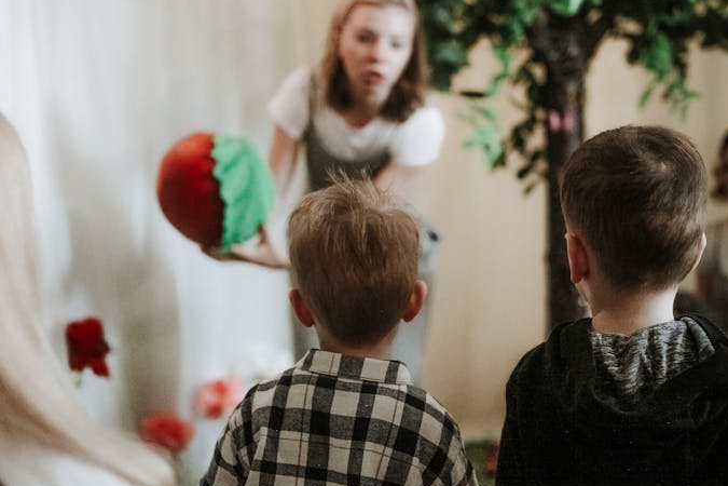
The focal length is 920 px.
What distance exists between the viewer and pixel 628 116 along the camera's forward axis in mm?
2565

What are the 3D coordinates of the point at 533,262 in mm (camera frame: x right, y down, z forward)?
(494, 58, 2672)

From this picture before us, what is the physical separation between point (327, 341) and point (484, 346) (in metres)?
1.69

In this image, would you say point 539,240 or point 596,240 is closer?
point 596,240

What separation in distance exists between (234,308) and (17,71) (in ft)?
2.30

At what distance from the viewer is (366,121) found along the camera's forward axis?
185 cm

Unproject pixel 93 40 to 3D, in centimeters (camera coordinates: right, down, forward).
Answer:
(-54, -40, 184)

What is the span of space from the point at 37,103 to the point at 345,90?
1.95ft

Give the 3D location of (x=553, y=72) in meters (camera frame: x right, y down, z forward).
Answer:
(0.38, -0.34, 1.82)

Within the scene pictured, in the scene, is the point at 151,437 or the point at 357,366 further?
the point at 151,437

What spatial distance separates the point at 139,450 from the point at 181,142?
0.70 metres

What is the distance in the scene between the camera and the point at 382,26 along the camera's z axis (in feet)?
5.82

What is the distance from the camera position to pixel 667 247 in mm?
915

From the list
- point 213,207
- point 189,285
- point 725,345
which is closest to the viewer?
point 725,345

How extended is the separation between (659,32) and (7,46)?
1.28 metres

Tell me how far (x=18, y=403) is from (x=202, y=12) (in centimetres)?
112

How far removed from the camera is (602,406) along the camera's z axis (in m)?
0.88

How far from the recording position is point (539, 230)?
2.67 meters

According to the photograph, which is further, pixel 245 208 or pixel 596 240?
pixel 245 208

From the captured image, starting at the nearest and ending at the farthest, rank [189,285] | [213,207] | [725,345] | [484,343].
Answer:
[725,345]
[213,207]
[189,285]
[484,343]

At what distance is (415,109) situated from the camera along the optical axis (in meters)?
1.86

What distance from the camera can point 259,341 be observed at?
2.09 m

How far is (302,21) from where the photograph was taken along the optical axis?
207 centimetres
